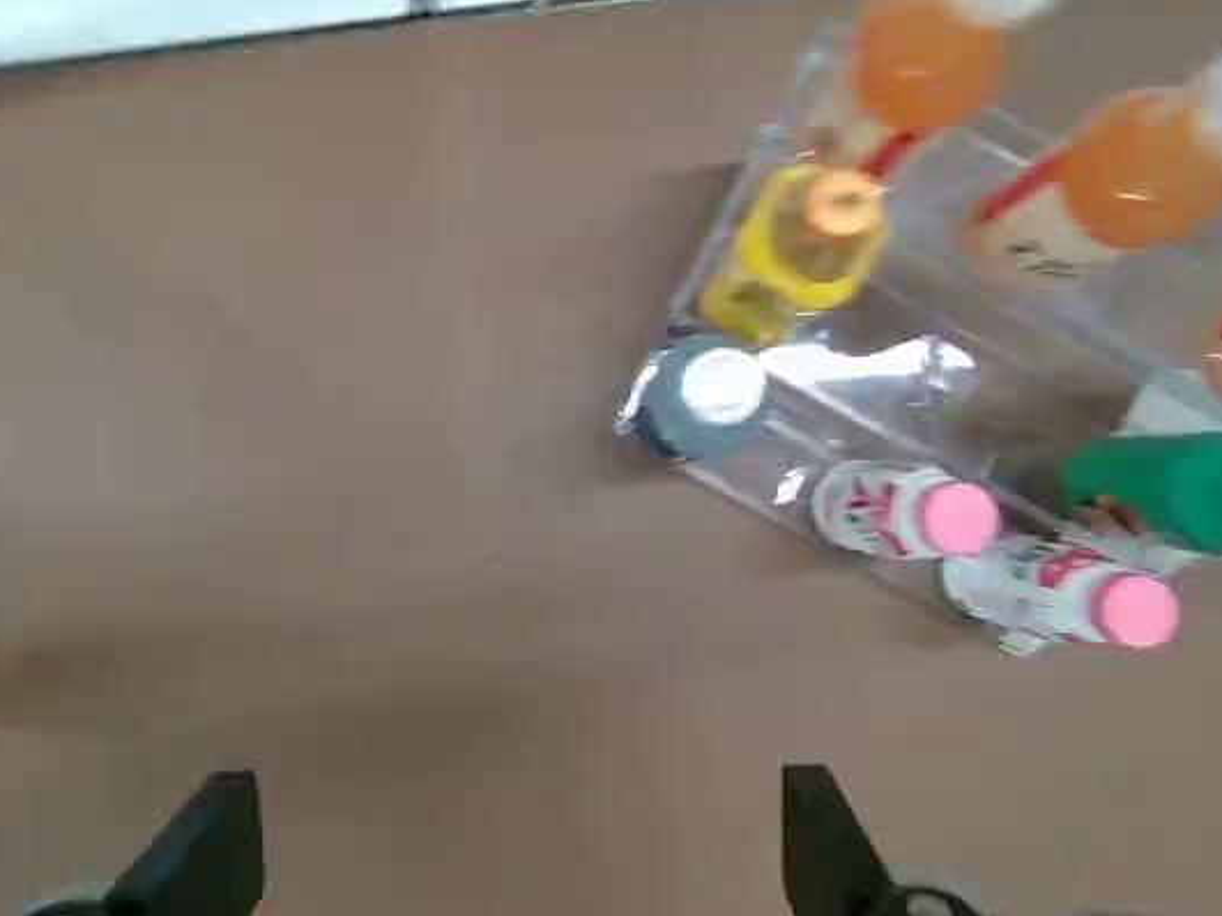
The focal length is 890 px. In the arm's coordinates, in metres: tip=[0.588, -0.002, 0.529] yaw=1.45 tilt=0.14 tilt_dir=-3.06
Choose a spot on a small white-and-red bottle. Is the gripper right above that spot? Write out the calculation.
Small white-and-red bottle: pixel (884, 509)
Going straight down, the gripper lands at: (590, 551)
Error right in the image ≈ 0.177 m
Error up in the image ≈ 0.035 m
Image right, in the arm's axes = (cos(yaw), sin(yaw)) = (cos(1.45), sin(1.45)) = (0.121, 0.993)
Image up, in the arm's axes = (-sin(yaw), cos(yaw)) = (-0.993, 0.121)
Move = error right × image right + error up × image up = 0.177 × (0.121, 0.993) + 0.035 × (-0.993, 0.121) = (-0.013, 0.180) m
Target = tip + move = (0.588, -0.002) + (-0.013, 0.180) = (0.575, 0.178) m
Length of the move = √((-0.013)² + 0.180²) = 0.180 m
Lined up (within 0.02 m)? 0.180 ≥ 0.02, so no
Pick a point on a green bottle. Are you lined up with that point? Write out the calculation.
Green bottle: pixel (1216, 491)
Going straight down, the gripper lands at: (590, 551)
Error right in the image ≈ 0.320 m
Error up in the image ≈ 0.046 m
Image right, in the arm's axes = (cos(yaw), sin(yaw)) = (cos(1.45), sin(1.45)) = (0.121, 0.993)
Image up, in the arm's axes = (-sin(yaw), cos(yaw)) = (-0.993, 0.121)
Move = error right × image right + error up × image up = 0.320 × (0.121, 0.993) + 0.046 × (-0.993, 0.121) = (-0.007, 0.323) m
Target = tip + move = (0.588, -0.002) + (-0.007, 0.323) = (0.581, 0.321) m
Length of the move = √((-0.007)² + 0.323²) = 0.323 m
Lined up (within 0.02 m)? 0.323 ≥ 0.02, so no
